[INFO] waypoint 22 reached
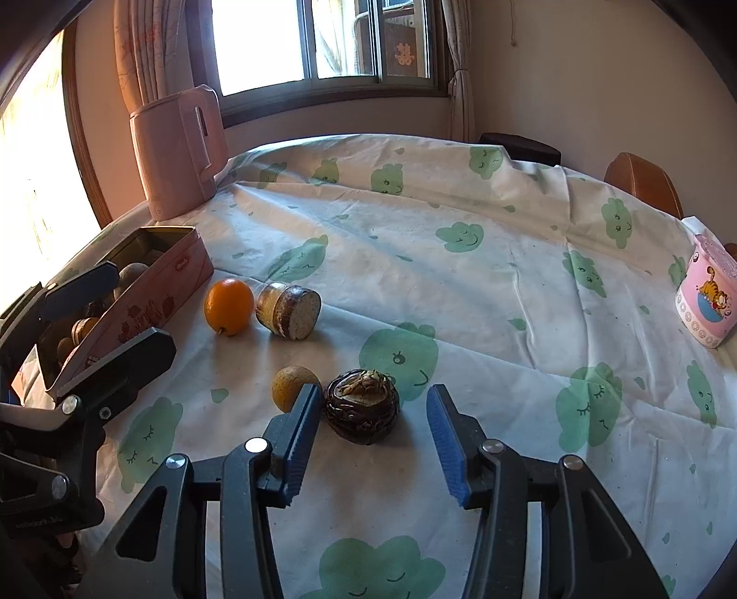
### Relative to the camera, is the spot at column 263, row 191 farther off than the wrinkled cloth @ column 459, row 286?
yes

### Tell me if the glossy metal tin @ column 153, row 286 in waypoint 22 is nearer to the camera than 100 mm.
no

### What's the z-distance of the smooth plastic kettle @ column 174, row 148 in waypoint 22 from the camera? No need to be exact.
approximately 304 mm

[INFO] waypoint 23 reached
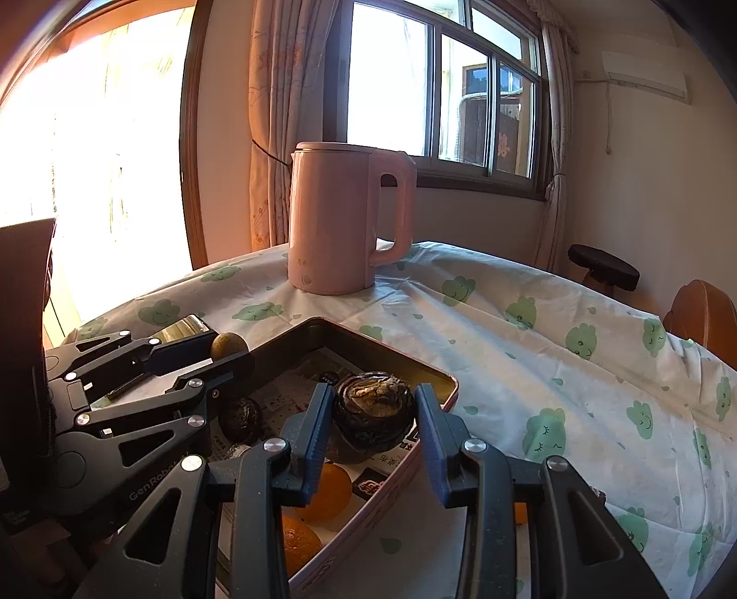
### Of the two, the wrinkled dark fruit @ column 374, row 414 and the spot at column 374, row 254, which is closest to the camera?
the wrinkled dark fruit @ column 374, row 414

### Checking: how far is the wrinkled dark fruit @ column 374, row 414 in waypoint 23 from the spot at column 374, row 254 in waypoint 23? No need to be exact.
approximately 322 mm

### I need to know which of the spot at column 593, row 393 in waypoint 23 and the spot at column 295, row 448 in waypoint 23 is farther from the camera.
the spot at column 593, row 393 in waypoint 23

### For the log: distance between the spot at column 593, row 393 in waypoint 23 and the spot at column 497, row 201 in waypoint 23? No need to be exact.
approximately 1661 mm

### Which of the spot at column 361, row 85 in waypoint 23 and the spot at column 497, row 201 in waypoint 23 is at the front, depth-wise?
the spot at column 361, row 85 in waypoint 23

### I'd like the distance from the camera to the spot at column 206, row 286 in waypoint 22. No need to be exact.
approximately 223 mm

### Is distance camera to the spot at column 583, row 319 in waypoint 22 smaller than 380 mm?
yes

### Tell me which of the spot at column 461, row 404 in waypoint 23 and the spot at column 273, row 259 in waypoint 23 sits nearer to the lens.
the spot at column 461, row 404 in waypoint 23

